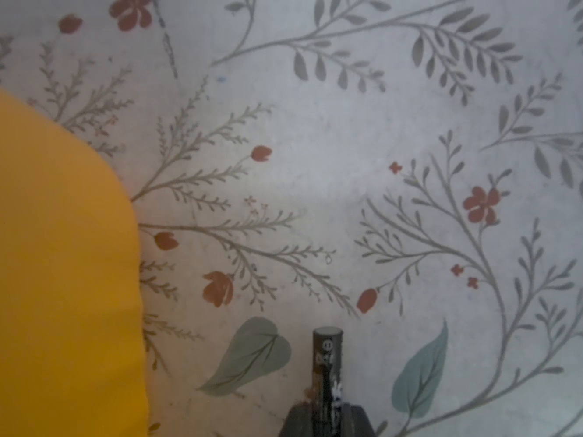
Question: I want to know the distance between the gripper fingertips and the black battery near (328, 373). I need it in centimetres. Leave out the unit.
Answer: 1.9

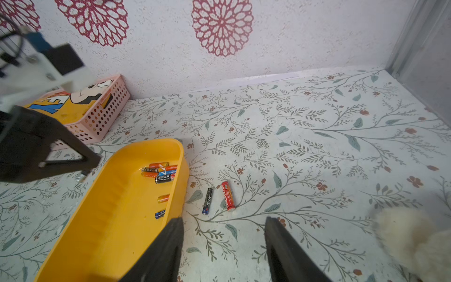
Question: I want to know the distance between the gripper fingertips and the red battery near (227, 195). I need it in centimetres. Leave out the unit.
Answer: 17.9

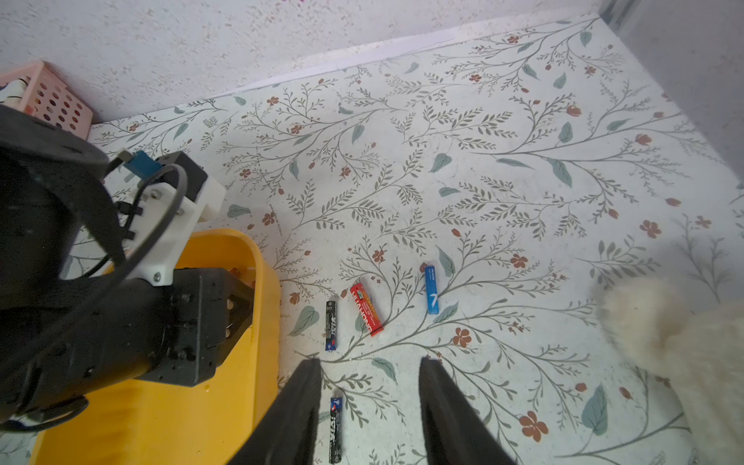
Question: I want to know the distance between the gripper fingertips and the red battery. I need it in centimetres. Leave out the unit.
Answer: 15.1

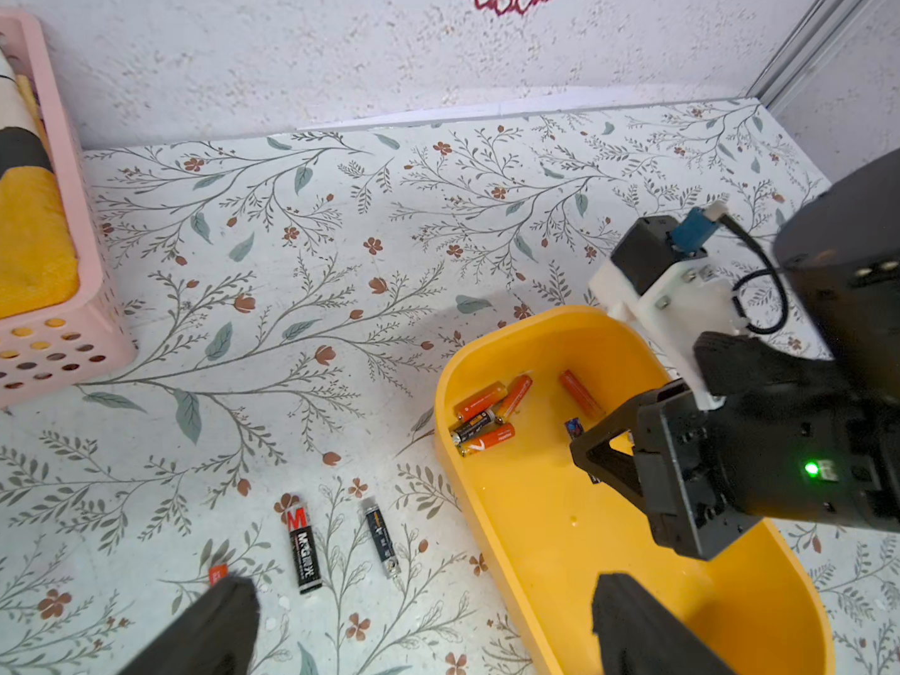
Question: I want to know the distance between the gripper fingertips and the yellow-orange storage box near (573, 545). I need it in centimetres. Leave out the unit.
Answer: 22.4

